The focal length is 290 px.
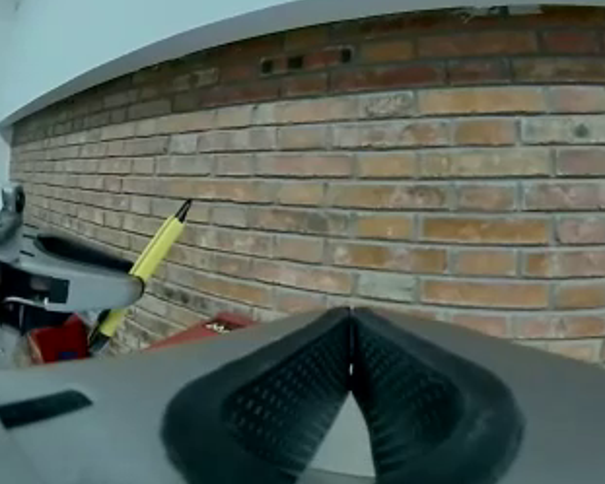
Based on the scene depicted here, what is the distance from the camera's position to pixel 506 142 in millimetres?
396

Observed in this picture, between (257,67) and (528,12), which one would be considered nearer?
(528,12)

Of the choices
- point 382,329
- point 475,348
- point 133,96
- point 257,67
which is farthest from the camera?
point 133,96

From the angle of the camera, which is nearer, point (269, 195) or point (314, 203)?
point (314, 203)

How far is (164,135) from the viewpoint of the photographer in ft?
2.491

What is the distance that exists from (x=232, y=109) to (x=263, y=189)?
208mm

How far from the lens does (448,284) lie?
49.0 cm

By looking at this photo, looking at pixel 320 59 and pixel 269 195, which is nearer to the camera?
pixel 320 59

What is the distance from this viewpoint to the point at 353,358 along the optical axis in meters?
0.116

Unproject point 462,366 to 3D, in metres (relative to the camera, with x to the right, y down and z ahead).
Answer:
(0.038, 0.034, 0.069)

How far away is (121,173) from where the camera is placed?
2.882 ft

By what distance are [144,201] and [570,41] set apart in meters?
1.088

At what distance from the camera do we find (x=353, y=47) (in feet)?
1.585

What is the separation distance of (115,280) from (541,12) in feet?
2.330

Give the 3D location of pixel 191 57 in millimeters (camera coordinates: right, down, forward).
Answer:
(-321, -472, 681)

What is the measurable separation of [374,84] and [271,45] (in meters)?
0.270

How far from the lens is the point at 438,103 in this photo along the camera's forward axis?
1.427ft

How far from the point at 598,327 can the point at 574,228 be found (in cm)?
19.3

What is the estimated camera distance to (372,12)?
400 mm

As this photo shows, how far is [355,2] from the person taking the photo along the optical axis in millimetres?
377

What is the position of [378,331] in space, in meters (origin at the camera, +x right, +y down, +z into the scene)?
(0.024, 0.030, 0.097)

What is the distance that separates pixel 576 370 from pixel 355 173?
0.503 m

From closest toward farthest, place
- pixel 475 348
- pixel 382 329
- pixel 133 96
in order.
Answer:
pixel 475 348 < pixel 382 329 < pixel 133 96
